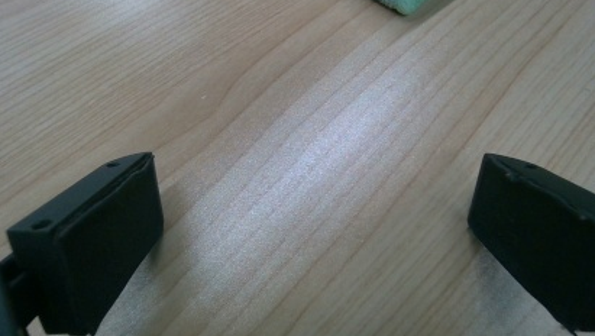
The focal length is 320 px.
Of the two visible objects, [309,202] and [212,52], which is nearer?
[309,202]

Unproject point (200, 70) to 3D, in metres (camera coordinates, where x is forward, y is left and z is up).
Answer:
(0.119, 0.037, 0.037)

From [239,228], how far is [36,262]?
5.1 centimetres

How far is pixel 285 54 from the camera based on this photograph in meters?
0.12

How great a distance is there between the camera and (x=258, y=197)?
0.327 feet

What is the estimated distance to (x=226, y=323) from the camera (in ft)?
0.28

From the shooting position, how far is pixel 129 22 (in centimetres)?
12.7

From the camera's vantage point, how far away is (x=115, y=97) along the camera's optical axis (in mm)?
113

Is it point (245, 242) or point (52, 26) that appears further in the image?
point (52, 26)

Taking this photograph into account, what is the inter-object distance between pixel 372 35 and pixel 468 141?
0.183 ft

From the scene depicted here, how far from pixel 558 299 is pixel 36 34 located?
0.19 metres

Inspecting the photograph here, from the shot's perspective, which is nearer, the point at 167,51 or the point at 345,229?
the point at 345,229

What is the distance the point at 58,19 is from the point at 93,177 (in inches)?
4.00

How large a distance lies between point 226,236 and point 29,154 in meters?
0.07

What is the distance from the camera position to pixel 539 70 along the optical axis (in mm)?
122

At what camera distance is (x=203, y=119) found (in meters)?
0.11

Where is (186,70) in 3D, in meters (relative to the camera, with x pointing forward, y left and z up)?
(0.119, 0.042, 0.037)

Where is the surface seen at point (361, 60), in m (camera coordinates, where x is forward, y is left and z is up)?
(0.122, -0.025, 0.042)

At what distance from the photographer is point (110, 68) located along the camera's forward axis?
118 mm

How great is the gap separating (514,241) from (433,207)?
0.03 metres

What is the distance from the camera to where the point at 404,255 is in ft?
0.31
